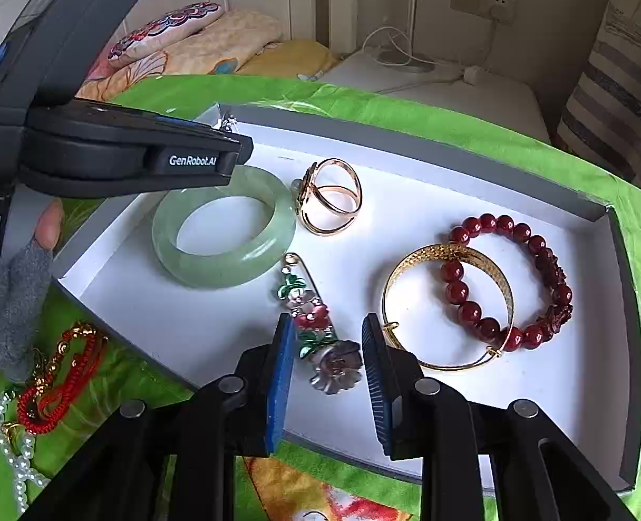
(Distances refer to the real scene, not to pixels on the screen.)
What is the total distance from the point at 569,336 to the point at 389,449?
128 millimetres

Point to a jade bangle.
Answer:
[224, 266]

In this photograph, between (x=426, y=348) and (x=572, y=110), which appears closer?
(x=426, y=348)

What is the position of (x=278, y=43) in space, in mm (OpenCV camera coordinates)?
(-128, -629, 788)

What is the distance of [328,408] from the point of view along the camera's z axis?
0.12 metres

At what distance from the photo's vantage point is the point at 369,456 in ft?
0.35

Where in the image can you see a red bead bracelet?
[535, 245]

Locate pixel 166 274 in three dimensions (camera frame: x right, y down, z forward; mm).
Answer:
(-82, 8, 159)

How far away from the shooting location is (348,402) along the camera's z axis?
121 mm

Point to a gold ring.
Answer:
(330, 198)

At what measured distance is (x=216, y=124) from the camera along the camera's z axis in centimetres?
22.0

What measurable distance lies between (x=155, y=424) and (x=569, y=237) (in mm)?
230

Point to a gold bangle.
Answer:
(446, 253)

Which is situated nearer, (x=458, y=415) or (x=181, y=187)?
(x=458, y=415)

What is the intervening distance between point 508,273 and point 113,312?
0.692 ft

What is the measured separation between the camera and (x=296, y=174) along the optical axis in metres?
0.20

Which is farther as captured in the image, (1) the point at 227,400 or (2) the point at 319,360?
(2) the point at 319,360

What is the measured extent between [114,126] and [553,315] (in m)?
0.18

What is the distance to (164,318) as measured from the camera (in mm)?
144

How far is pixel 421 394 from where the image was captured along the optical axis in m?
0.07

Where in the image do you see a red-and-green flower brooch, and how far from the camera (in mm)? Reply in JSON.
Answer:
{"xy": [319, 319], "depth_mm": 135}

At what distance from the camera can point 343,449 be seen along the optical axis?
109mm

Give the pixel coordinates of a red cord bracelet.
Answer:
(61, 372)
